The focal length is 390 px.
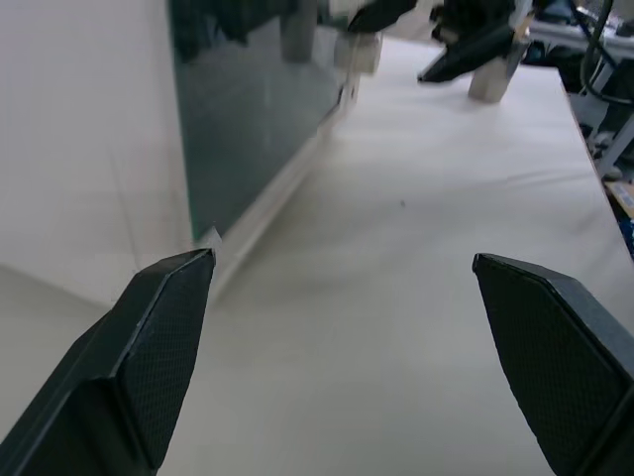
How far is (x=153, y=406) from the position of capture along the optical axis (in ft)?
0.21

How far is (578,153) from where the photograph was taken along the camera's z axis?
0.42 metres

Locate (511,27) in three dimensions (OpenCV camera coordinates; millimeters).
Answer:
(127, -140, 252)

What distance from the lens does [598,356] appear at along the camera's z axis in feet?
0.20

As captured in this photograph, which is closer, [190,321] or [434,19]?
[190,321]

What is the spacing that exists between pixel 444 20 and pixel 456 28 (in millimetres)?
11

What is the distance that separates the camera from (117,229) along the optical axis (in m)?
0.16

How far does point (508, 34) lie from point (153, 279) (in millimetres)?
273

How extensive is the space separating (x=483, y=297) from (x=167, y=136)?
0.11 metres

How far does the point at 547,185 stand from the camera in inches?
14.24

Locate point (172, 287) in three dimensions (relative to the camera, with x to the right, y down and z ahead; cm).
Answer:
(-2.7, 0.9, 7.4)

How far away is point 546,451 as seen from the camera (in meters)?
0.07

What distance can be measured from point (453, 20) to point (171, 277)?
0.29 m

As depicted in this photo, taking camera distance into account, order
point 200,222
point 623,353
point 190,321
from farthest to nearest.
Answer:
point 200,222 > point 190,321 > point 623,353

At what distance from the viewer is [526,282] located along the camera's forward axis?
79 mm

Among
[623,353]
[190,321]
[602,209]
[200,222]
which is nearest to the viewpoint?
[623,353]

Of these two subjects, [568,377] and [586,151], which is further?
[586,151]

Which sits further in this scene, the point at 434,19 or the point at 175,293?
the point at 434,19

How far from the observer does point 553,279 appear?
0.251 feet

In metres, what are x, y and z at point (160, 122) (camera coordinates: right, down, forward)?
(-0.050, -0.038, 0.124)

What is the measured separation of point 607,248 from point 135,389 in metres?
0.35

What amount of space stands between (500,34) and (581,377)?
252 millimetres

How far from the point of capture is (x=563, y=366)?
0.07m
